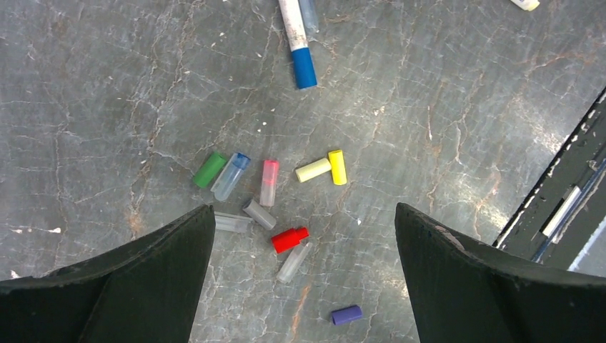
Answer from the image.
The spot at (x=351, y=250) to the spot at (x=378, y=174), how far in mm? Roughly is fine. Just about 81 millimetres.
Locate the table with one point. (x=443, y=129)
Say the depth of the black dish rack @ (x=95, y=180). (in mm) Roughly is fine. I can't answer that: there isn't a black dish rack in the photo.
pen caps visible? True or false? True.
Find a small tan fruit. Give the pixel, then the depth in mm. I can't answer that: there isn't a small tan fruit in the photo.
